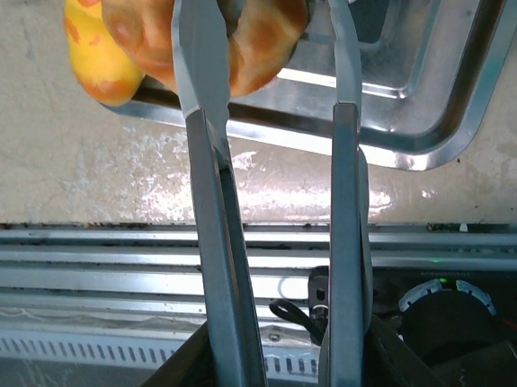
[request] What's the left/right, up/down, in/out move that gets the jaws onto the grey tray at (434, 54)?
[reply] 0.082 m right, 0.061 m up and 0.155 m forward.
